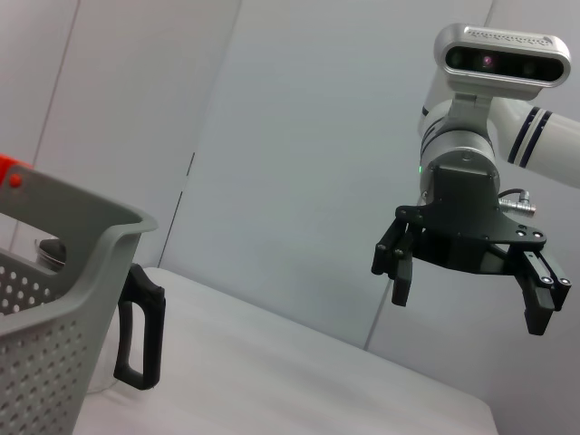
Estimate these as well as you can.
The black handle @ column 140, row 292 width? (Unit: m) 0.038 metres
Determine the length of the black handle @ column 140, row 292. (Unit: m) 0.103 metres
